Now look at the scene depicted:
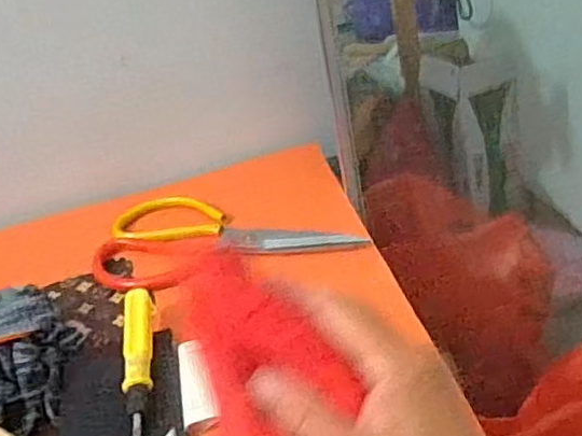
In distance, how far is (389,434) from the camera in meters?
0.246

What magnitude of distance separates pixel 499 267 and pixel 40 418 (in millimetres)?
565

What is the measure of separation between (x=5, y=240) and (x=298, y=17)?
343mm

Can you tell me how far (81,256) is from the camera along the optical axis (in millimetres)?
632

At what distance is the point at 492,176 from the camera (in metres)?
1.315

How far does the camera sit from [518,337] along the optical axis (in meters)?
0.819

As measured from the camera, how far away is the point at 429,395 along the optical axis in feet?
0.808

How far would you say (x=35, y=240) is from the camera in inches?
25.82

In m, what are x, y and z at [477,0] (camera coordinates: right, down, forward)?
(0.381, -0.437, 1.299)

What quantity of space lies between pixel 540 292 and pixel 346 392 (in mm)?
633

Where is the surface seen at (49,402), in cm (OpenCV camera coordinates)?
(-15.8, 12.4, 46.1)

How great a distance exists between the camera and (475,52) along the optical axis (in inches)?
53.39

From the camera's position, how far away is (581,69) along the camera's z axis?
1031mm

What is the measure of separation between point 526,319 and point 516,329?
1.9 centimetres

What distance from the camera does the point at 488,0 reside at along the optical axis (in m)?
1.261

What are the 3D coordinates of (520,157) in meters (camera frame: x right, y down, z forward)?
(0.454, -0.118, 1.255)
